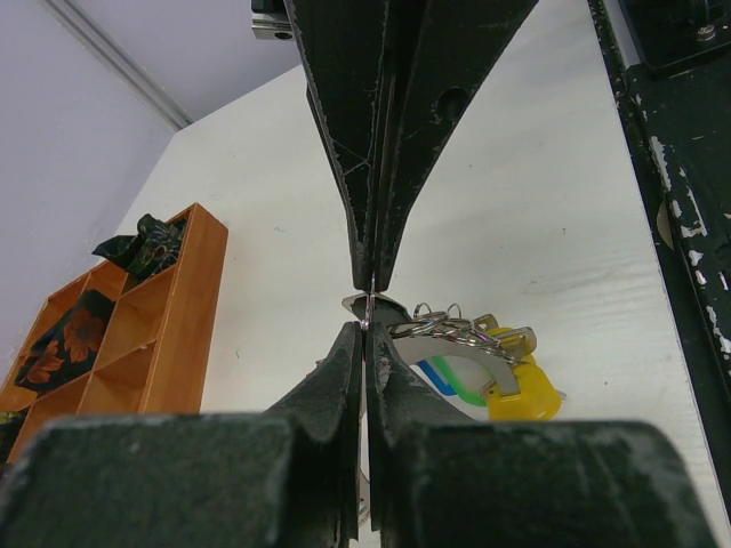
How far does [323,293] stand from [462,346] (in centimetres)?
22.3

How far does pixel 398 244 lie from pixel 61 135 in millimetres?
757

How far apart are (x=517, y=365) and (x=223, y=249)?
38.7 cm

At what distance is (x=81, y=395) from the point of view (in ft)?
1.32

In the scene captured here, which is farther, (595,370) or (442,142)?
(595,370)

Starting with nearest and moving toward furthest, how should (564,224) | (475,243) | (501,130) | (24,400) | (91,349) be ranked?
(564,224)
(475,243)
(501,130)
(91,349)
(24,400)

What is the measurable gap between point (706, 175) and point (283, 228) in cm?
33.7

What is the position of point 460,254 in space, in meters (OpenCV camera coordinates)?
(0.060, -0.013, 0.304)

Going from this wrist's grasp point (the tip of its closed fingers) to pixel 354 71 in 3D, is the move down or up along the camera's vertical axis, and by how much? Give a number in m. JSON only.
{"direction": "up", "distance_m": 0.063}

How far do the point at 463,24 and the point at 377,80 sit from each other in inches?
0.84

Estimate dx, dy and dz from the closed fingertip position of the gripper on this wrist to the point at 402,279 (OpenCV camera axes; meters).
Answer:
(0.024, -0.015, 0.170)

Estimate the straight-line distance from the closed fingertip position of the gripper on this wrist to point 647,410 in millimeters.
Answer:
139

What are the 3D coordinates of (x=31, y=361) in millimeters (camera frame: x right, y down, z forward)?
(-312, 81, 403)

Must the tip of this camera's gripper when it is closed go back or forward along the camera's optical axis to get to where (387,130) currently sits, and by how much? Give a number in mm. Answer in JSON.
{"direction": "back", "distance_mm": 37}

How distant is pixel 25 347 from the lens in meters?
0.50

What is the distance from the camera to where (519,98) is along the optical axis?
36.6 cm

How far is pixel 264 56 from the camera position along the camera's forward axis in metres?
0.75

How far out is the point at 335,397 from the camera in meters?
0.09

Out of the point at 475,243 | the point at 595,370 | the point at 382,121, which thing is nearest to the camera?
the point at 382,121

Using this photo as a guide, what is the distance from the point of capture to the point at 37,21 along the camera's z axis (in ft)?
2.24

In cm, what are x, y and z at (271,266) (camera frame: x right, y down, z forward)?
(-9.4, -0.6, 41.6)

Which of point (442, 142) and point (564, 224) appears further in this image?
point (564, 224)

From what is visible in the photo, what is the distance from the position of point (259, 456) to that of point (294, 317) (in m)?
0.33

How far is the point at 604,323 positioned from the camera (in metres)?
0.23

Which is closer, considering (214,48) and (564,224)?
(564,224)

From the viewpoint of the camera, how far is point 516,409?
16.3 centimetres

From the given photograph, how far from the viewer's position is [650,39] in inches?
12.16
